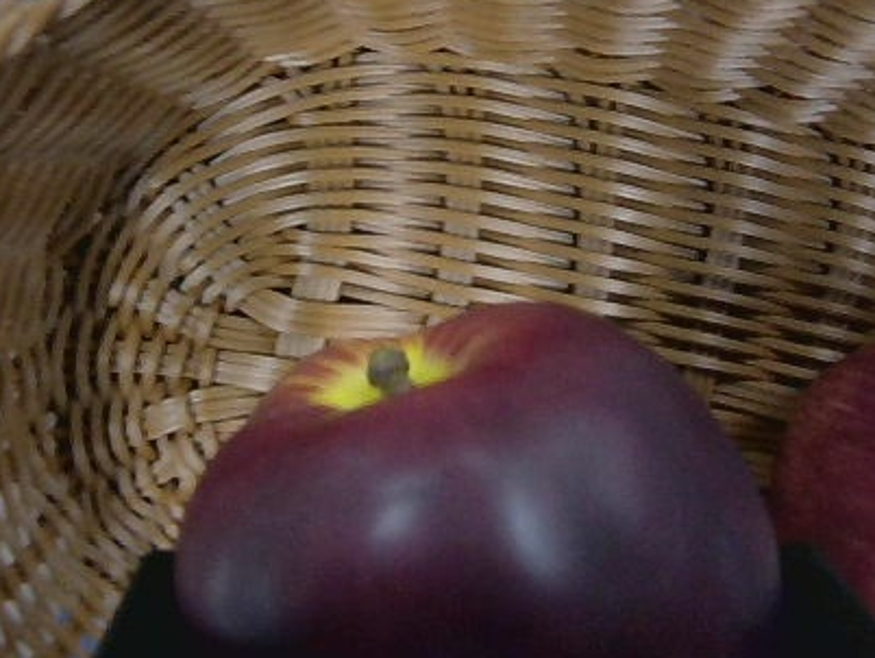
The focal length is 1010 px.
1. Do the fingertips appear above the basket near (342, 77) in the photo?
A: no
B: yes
A
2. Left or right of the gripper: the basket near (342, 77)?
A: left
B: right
A
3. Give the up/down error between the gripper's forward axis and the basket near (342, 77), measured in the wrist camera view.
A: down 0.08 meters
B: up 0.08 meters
B
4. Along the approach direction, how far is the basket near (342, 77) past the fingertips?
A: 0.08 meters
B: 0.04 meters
A
